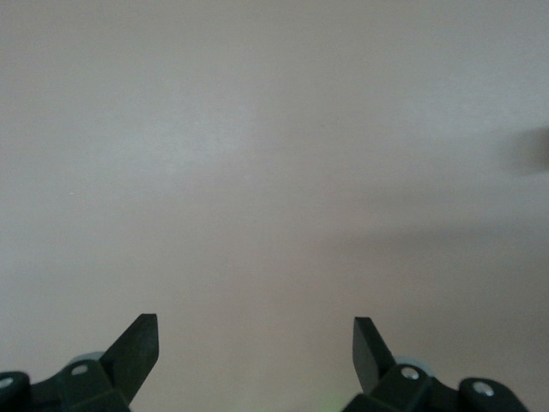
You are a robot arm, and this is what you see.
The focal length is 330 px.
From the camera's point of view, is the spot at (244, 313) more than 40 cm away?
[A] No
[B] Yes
B

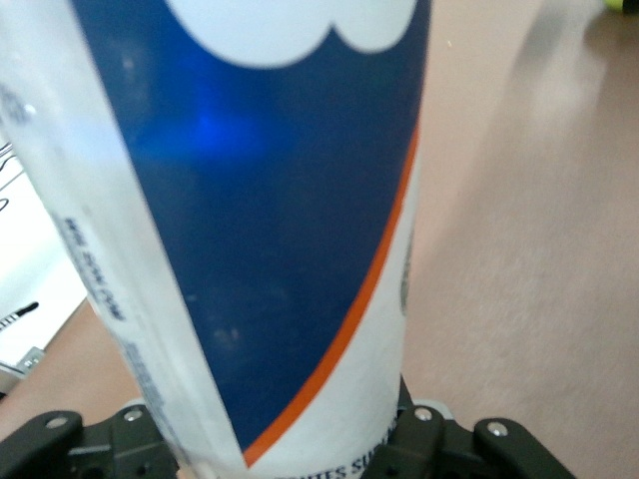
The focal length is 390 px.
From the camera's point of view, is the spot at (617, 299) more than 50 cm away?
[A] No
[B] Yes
A

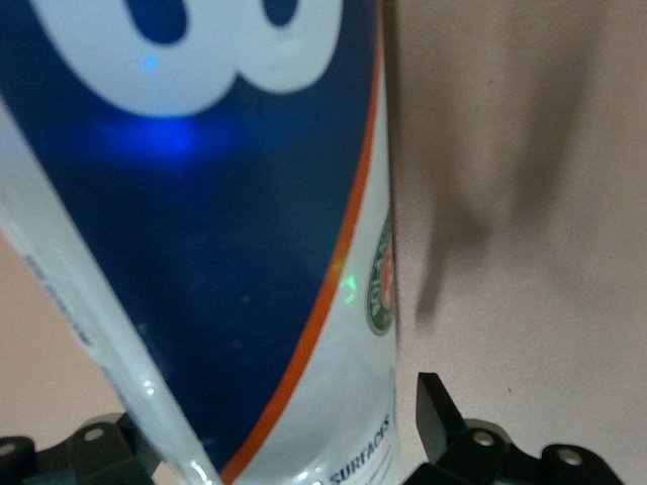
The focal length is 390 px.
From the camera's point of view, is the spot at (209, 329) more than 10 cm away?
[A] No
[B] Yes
A

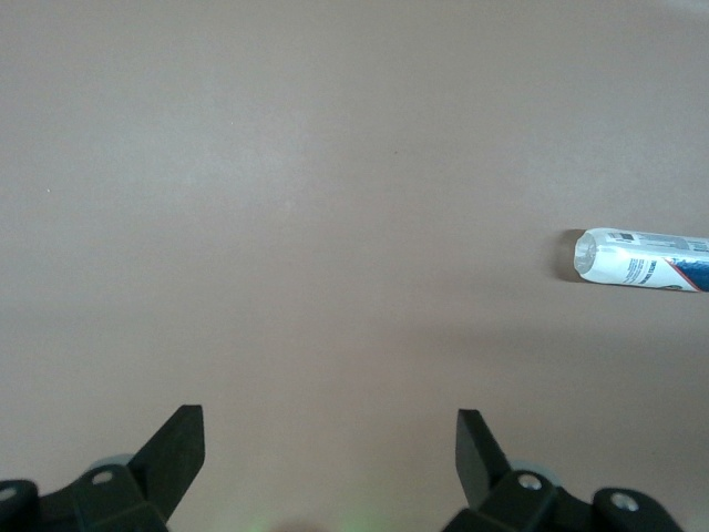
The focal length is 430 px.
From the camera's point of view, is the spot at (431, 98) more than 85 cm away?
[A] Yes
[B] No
B

